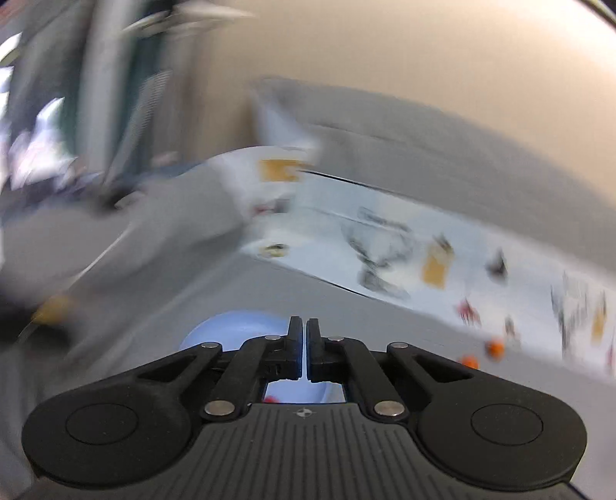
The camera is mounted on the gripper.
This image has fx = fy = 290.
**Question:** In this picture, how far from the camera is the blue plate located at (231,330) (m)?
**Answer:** roughly 0.405 m

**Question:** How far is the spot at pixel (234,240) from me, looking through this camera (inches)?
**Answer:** roughly 23.1 in

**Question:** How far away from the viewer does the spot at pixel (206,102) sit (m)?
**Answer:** roughly 0.953 m

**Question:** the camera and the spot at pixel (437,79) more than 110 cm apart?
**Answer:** no

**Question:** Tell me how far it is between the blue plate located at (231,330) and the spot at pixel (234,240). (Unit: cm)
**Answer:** roughly 23.4 cm

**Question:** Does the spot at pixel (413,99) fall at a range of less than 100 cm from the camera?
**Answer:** yes

